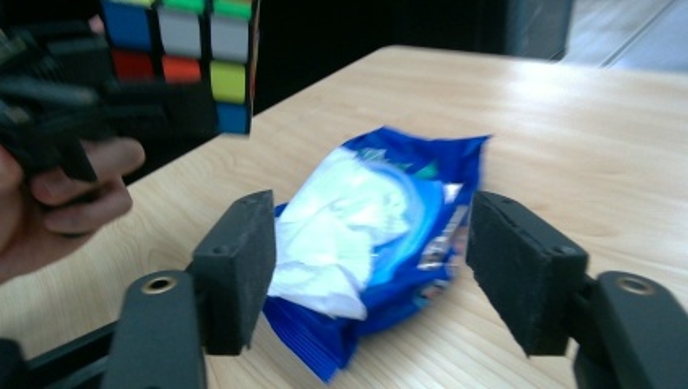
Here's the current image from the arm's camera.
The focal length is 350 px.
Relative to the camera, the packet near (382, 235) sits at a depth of 0.226 meters.
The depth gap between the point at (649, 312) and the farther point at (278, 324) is 0.127 meters.
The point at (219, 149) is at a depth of 0.436 meters.
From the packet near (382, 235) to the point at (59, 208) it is 0.181 meters.
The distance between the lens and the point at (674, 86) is 0.330 meters.
